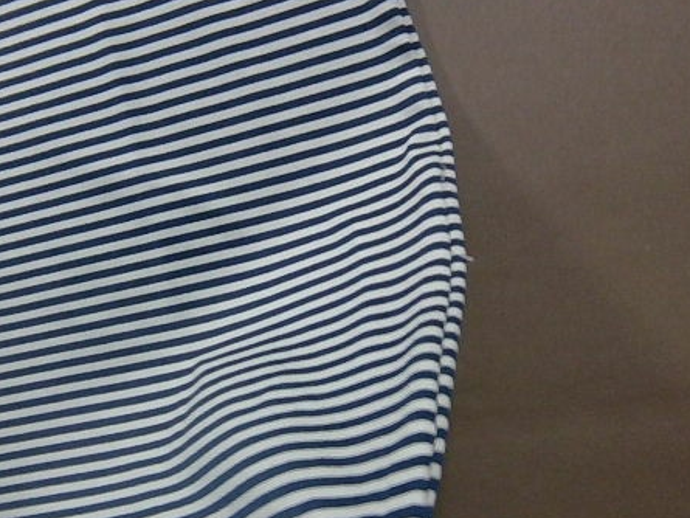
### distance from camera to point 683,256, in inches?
About 9.9 in.

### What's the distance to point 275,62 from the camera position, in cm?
About 26.9 cm.

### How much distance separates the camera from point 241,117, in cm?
About 27.2 cm.

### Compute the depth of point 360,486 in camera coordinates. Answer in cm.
About 21.1 cm.

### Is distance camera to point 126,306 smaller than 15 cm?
No.

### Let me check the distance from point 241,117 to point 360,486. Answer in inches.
About 5.6 in.

